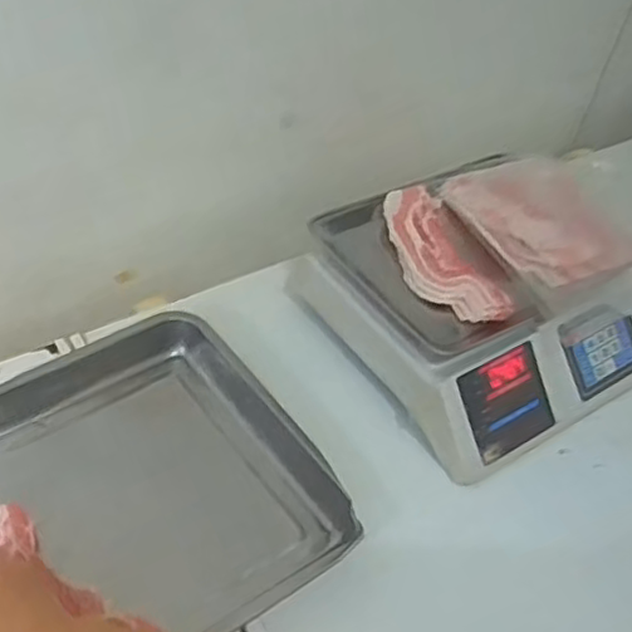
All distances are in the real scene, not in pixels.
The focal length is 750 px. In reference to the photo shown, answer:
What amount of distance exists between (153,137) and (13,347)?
305 mm

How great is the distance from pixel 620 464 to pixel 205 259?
0.562 m

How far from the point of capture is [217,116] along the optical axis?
37.57 inches

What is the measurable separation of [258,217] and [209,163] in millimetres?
95

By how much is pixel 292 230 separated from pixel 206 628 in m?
0.563

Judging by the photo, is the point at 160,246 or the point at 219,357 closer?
the point at 219,357

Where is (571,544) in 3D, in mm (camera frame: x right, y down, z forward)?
(276, 247, 795)

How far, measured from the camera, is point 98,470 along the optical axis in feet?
2.393

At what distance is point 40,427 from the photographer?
754mm

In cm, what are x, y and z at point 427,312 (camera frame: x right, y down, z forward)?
(11.5, -0.2, 78.5)

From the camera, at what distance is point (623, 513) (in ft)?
2.548

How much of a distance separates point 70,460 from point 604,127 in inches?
34.64

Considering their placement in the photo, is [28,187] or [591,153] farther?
[591,153]

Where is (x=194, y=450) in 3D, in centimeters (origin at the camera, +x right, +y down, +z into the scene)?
(-12.5, 13.8, 75.7)

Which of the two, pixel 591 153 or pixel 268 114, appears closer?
pixel 268 114

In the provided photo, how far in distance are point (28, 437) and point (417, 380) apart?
0.399 metres

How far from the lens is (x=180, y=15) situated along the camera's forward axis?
2.953ft

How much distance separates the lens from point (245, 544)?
0.698 m

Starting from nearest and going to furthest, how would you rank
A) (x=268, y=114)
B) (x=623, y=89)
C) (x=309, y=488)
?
1. (x=309, y=488)
2. (x=268, y=114)
3. (x=623, y=89)

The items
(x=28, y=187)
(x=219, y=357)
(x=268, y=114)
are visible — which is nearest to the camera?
(x=219, y=357)

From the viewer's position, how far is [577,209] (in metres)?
0.871

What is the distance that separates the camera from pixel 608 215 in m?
1.121

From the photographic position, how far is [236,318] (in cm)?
89.3
